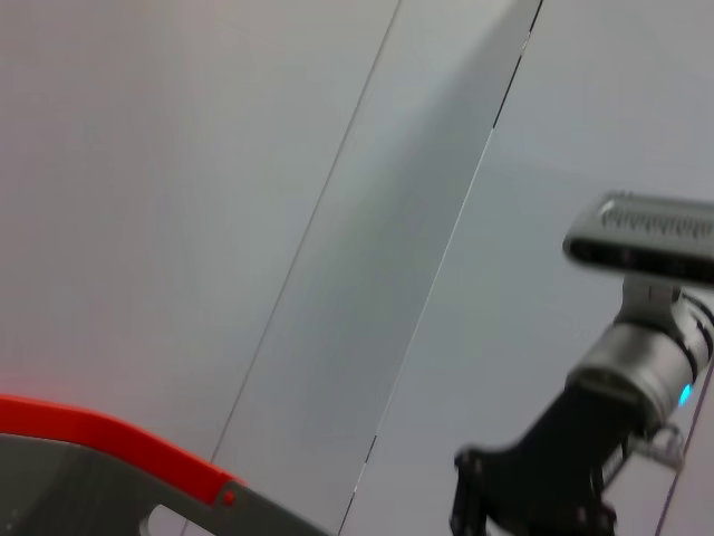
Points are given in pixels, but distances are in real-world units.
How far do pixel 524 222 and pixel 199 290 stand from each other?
0.529m

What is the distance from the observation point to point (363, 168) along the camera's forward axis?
76.3cm

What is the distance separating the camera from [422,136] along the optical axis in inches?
33.98

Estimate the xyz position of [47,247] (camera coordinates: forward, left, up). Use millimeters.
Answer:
(454, 200, 17)

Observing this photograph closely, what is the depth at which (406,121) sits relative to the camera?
2.684 feet

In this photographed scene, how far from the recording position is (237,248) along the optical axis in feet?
2.025

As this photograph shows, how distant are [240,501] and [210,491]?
25mm

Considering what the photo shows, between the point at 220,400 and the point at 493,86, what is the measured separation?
62.7 cm

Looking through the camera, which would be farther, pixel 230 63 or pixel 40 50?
pixel 230 63

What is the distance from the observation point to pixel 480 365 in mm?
945

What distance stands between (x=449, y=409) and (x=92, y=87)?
0.665 meters

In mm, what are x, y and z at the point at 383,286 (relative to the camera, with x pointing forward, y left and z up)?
(890, -45, -19)

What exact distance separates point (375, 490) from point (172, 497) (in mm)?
534

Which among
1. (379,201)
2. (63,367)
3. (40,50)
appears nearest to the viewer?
(40,50)

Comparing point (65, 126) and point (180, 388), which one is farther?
point (180, 388)

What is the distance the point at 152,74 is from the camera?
48.7cm

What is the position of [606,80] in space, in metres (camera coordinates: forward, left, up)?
(0.941, -0.353, 0.263)

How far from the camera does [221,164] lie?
1.871 feet

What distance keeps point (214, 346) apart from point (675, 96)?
0.693 m

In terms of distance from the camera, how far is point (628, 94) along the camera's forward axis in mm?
929

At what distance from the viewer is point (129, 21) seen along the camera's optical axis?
0.459 m

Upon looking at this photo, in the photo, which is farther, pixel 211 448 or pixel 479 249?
pixel 479 249

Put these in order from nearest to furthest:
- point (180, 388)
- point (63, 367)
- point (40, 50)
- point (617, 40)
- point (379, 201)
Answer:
point (40, 50) → point (63, 367) → point (180, 388) → point (379, 201) → point (617, 40)
